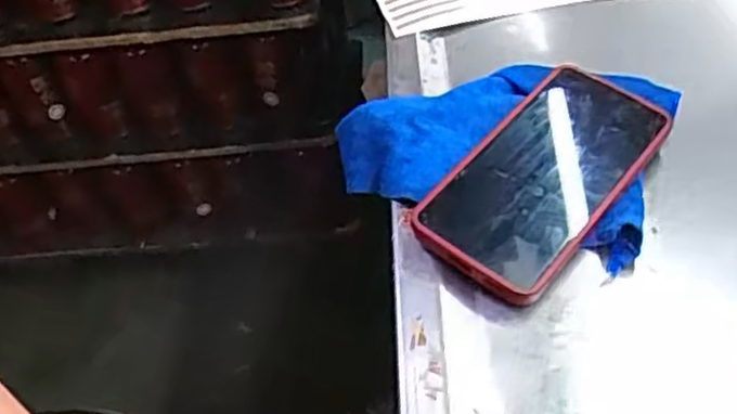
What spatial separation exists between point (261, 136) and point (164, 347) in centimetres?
38.8

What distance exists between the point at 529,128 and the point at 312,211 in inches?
31.25

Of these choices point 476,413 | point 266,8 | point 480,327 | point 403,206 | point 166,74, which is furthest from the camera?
point 166,74

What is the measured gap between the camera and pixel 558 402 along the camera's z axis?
1.124 ft

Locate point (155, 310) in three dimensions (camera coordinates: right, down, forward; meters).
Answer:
(-0.354, 0.172, 1.222)

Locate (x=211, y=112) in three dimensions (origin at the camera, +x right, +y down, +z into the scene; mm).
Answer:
(-239, -145, 1124)

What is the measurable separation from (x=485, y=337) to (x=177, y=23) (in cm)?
77.6

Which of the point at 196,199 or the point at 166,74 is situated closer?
the point at 166,74

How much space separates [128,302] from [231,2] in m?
0.541

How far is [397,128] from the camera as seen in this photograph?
0.458 m

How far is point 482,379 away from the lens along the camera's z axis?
0.352m

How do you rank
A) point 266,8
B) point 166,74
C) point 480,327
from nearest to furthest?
1. point 480,327
2. point 266,8
3. point 166,74

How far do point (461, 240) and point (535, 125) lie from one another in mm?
99

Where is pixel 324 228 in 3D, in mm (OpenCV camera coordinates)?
(-73, 35, 1227)

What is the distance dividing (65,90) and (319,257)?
478 millimetres

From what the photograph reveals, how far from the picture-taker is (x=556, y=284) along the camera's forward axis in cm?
38.8

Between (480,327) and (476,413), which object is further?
(480,327)

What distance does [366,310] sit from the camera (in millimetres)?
1281

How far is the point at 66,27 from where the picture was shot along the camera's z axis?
1.013 m

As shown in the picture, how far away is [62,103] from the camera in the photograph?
3.677 ft

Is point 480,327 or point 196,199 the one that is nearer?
point 480,327

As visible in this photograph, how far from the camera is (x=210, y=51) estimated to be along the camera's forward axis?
1064 millimetres

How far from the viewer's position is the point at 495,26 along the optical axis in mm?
592
